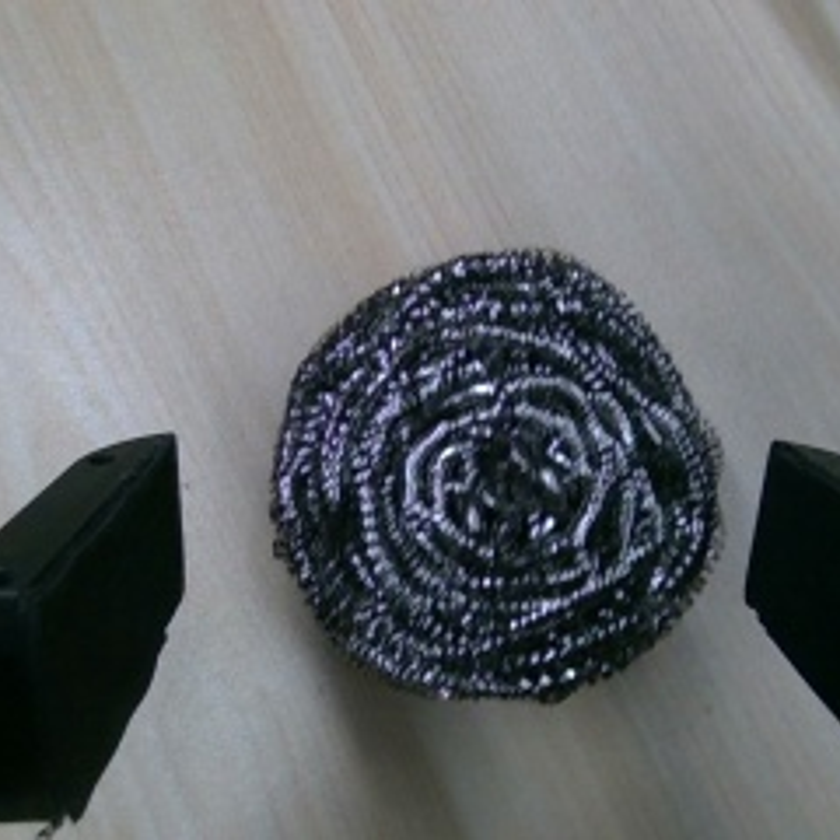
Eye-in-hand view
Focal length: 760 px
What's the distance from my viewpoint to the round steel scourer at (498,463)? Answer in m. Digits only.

0.091

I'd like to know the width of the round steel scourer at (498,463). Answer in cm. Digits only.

5.4

